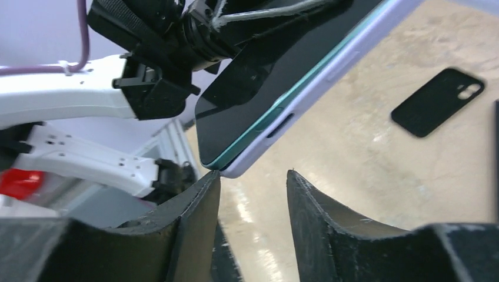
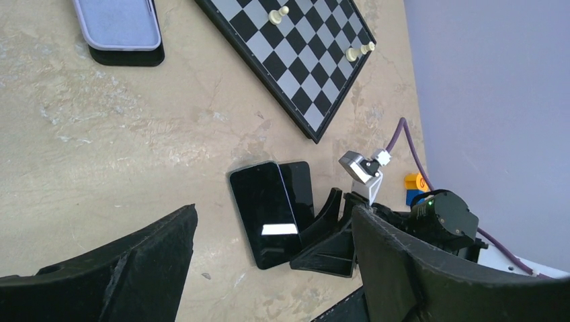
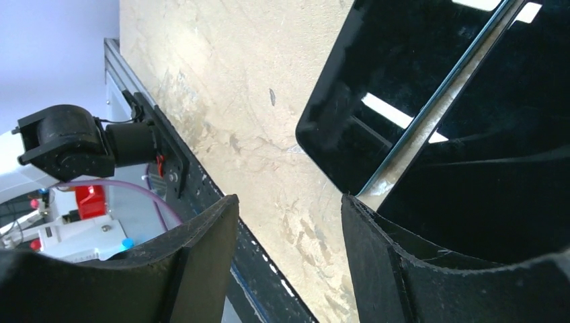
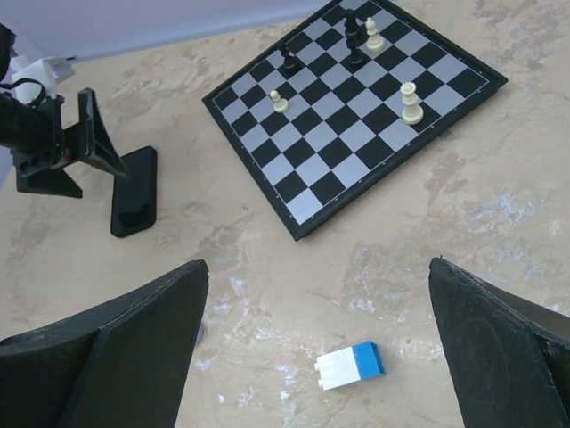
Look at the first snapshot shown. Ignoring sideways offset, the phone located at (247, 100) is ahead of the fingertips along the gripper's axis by 1.4 inches.
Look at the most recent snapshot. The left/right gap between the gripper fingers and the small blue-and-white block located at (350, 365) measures 1.3 inches right.
